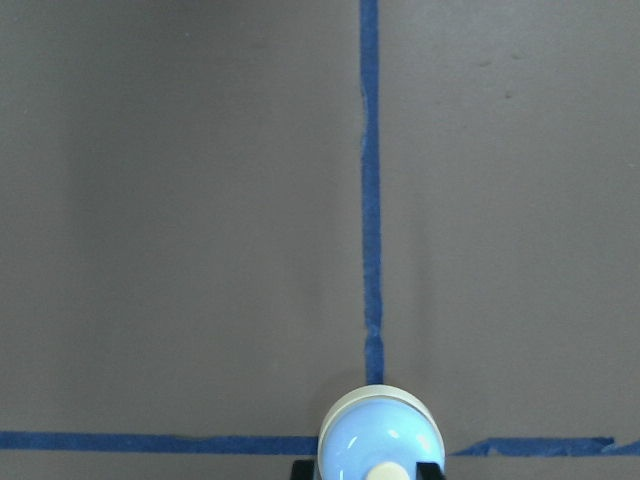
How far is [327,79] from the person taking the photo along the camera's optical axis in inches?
10.15

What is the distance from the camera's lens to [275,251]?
0.259 metres

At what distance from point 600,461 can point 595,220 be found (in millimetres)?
133

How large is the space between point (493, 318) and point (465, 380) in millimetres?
38

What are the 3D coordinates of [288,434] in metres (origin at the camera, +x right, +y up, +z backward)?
(-0.018, -0.110, -0.259)

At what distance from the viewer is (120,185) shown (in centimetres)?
26.2

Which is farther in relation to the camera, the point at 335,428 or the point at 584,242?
the point at 584,242

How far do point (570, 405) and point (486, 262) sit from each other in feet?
0.298

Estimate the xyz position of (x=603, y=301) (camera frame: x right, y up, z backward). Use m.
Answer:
(0.155, -0.035, -0.253)

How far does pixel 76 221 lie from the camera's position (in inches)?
10.36

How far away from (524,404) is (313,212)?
6.20 inches

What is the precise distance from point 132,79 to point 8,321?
156mm

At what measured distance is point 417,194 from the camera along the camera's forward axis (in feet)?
0.842

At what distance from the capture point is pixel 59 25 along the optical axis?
263 millimetres

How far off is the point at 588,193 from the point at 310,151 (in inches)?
6.08

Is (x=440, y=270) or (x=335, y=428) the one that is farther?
(x=440, y=270)

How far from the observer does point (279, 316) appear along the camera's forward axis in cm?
25.9

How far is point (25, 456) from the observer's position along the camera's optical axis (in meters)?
0.265

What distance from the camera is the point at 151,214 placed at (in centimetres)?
26.2

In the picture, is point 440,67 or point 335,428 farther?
point 440,67

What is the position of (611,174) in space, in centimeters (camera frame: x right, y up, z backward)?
(15.9, 3.5, -25.3)
